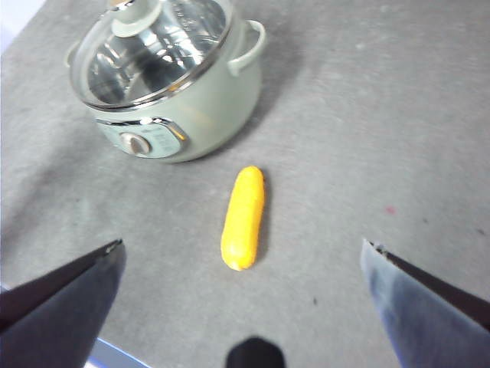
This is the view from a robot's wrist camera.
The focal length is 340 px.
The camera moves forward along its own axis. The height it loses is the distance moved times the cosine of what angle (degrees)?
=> 32
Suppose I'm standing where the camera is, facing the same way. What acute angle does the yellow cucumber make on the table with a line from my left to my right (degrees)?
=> 82
